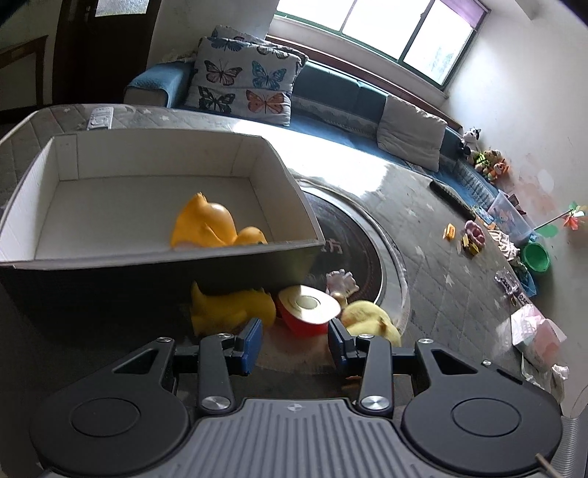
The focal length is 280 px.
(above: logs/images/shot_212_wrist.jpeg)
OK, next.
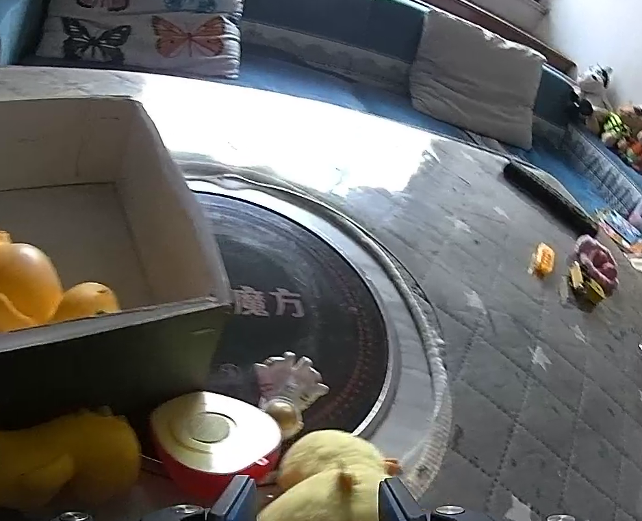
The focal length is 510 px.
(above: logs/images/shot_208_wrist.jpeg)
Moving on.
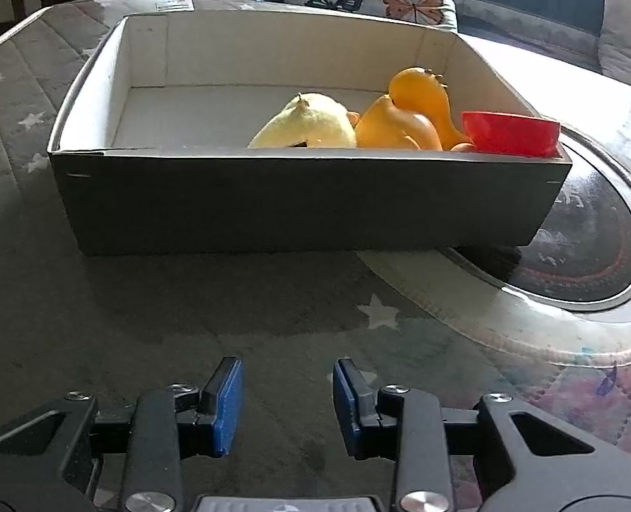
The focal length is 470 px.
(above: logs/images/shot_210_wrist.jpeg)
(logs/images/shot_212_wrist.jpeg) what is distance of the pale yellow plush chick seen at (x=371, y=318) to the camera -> around 23 centimetres
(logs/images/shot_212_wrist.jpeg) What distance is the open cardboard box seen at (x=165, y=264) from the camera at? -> around 16 centimetres
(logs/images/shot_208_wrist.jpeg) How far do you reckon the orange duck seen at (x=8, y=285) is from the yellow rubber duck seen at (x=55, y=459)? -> around 8 centimetres
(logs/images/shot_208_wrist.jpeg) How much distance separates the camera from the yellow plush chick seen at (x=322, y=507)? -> around 16 centimetres
